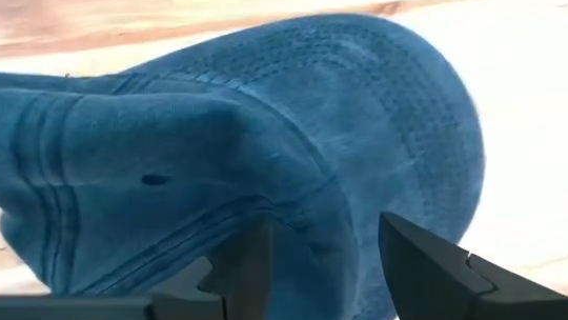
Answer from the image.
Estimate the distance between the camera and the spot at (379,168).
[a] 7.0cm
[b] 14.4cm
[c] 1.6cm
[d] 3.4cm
b
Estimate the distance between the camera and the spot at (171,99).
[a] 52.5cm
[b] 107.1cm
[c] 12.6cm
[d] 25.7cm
c
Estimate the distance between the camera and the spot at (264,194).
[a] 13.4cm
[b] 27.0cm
a
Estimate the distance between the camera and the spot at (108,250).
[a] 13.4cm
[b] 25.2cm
a
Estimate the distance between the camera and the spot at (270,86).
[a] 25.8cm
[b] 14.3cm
b
